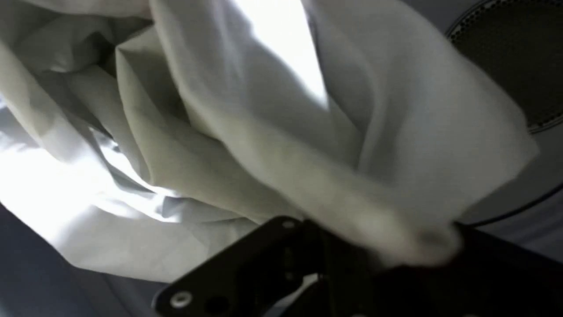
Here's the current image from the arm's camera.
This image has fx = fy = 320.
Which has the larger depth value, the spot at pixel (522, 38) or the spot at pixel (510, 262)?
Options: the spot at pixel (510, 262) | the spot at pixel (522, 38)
the spot at pixel (522, 38)
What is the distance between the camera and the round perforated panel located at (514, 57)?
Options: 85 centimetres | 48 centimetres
48 centimetres
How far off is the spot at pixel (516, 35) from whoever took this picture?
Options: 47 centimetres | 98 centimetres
47 centimetres
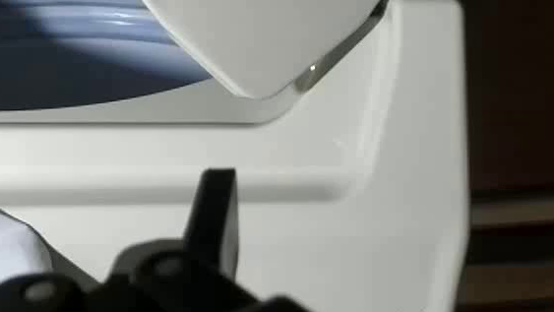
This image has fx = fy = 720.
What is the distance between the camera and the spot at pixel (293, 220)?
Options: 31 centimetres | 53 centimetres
53 centimetres
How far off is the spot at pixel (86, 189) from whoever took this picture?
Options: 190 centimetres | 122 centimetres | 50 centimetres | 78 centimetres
50 centimetres
